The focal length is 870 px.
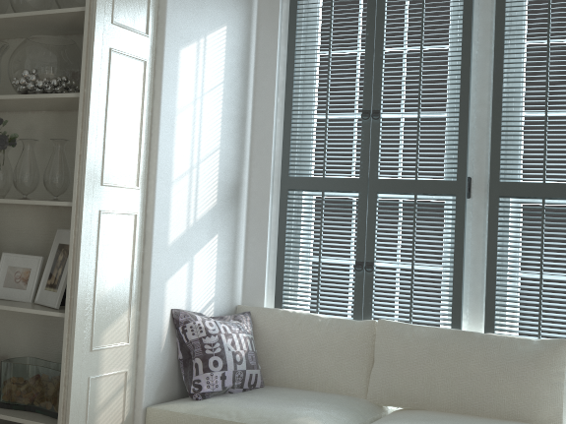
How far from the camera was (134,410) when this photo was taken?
3.45 metres

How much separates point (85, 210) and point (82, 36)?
2.96 ft

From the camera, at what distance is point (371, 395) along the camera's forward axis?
370 cm

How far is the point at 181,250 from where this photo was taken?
12.0 ft

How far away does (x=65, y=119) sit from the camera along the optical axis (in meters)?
3.64

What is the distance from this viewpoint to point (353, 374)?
3.75 meters

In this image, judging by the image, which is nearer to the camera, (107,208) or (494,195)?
(107,208)

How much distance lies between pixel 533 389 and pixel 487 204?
30.4 inches

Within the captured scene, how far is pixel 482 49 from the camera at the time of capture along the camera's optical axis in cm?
374

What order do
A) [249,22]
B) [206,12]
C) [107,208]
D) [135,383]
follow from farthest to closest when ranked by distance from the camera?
[249,22], [206,12], [135,383], [107,208]

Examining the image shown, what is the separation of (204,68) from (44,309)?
1.23m

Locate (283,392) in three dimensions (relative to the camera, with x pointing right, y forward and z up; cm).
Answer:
(0, 374, -76)

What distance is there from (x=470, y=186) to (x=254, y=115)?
108 centimetres

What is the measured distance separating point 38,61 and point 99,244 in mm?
762

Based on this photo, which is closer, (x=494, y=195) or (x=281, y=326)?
(x=494, y=195)

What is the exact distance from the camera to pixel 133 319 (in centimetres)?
341

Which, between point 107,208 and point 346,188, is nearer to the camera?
point 107,208

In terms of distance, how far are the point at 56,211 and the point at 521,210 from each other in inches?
76.6

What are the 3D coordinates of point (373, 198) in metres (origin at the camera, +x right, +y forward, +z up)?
(0.40, 3.88, 0.06)

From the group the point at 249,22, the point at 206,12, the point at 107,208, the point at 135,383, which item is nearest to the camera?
the point at 107,208

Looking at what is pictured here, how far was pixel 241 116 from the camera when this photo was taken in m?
4.07

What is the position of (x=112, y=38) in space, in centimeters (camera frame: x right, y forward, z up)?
(-64, 321, 65)

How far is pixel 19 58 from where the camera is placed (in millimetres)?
3338
